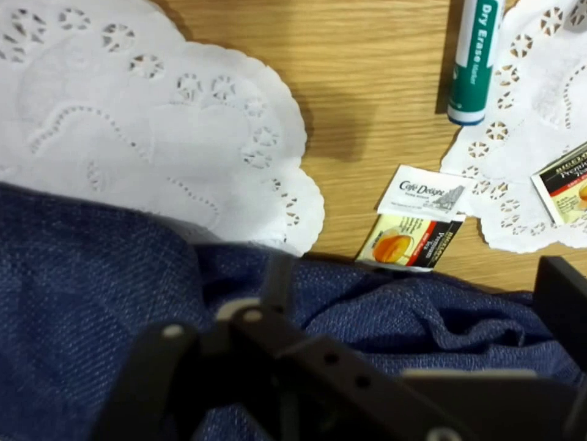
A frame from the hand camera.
> distance the marker at (x=474, y=62) and point (x=465, y=225)
I need it in millimeters.
131 mm.
> 100 mm: is the marker at (x=474, y=62) farther than that from the camera? (yes/no)
Yes.
> What is the distance between the camera and point (x=103, y=241), in millimeters?
260 mm.
> From where the camera sits, does point (x=63, y=154) lie nearer than point (x=465, y=225)? (yes/no)
Yes.
> Depth to point (x=81, y=237), please. I need it in millimeters.
259 mm.
